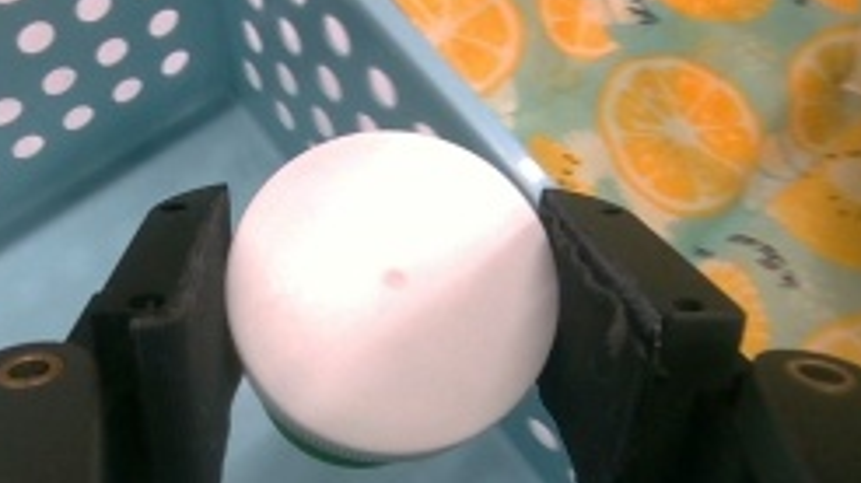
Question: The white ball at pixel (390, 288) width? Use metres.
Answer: 0.041m

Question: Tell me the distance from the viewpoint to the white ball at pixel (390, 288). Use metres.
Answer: 0.086m

